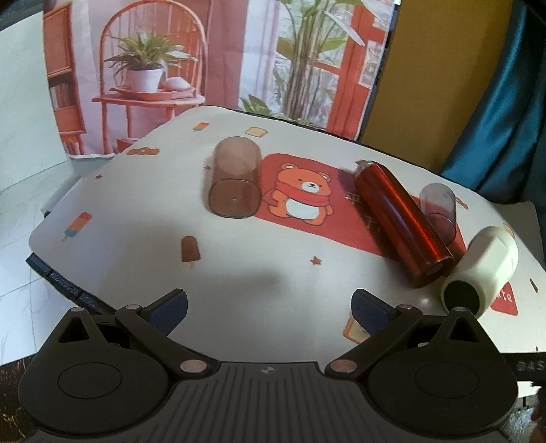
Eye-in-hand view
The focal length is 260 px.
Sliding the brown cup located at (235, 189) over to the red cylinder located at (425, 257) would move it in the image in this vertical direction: down.
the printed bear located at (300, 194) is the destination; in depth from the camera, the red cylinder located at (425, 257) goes farther
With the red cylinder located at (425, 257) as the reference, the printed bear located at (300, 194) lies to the left in the picture.
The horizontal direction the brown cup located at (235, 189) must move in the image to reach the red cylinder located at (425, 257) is right.
